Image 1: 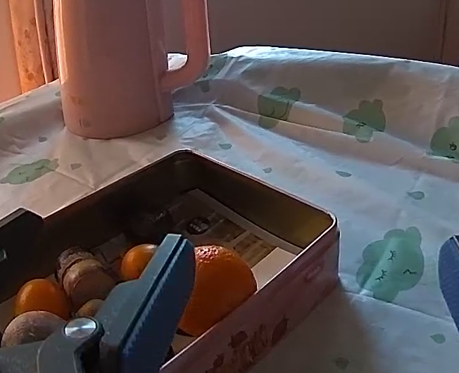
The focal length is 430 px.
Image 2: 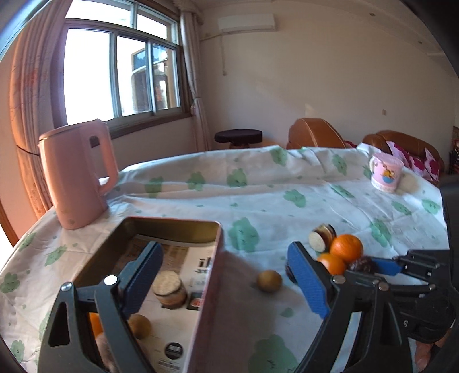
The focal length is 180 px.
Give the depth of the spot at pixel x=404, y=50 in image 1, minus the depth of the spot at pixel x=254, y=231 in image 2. 1.721 m.
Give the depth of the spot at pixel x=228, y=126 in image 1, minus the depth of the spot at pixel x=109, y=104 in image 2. -0.600 m.
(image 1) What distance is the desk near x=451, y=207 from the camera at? Approximately 0.307 m.
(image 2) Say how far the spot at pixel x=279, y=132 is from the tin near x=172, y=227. Approximately 2.416 m.
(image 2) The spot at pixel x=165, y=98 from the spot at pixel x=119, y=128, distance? Approximately 0.893 m.
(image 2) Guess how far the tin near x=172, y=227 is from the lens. Approximately 0.225 m.
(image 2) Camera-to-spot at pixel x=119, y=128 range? Approximately 1.118 m.
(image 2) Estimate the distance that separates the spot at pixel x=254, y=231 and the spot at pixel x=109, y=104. Approximately 1.480 m.
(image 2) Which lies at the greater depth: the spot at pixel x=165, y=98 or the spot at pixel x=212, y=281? The spot at pixel x=165, y=98.
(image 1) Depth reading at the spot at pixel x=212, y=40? Approximately 1.355 m.
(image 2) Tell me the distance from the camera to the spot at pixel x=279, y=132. Approximately 2.284 m.
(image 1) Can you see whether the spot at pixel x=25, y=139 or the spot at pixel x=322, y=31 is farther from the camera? The spot at pixel x=322, y=31.
